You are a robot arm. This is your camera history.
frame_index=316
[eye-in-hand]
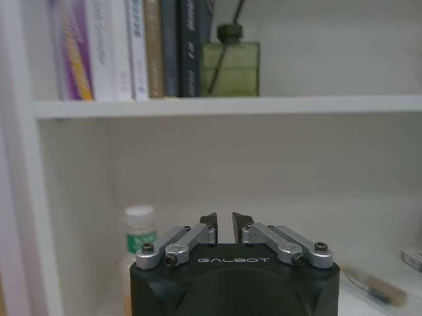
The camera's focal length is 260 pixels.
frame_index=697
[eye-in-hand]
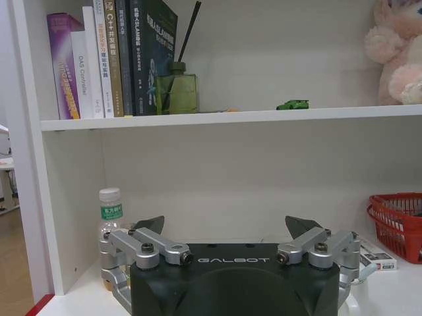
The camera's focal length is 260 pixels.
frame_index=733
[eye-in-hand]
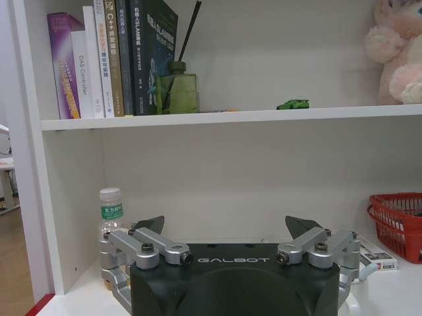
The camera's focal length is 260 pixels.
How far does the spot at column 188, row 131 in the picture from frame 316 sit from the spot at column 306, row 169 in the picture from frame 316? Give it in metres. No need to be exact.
0.27 m.
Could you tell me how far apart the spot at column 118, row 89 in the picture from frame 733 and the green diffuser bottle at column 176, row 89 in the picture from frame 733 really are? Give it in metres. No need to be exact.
0.12 m.
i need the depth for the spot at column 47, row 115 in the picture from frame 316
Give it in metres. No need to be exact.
0.29 m.
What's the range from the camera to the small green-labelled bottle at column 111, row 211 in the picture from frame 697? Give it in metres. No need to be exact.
0.52 m.
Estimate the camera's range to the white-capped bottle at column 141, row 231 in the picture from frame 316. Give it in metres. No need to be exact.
0.34 m.
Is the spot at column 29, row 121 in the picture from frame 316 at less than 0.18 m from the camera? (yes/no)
No.
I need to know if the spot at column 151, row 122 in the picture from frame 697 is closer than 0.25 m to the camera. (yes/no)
No.
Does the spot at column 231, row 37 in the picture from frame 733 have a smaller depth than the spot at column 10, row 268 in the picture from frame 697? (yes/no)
Yes.
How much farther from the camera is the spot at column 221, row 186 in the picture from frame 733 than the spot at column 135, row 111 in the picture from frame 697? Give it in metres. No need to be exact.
0.21 m.
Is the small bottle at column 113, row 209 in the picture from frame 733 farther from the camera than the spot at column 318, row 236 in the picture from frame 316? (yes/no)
No.
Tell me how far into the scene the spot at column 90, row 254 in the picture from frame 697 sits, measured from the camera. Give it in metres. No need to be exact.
0.63 m.
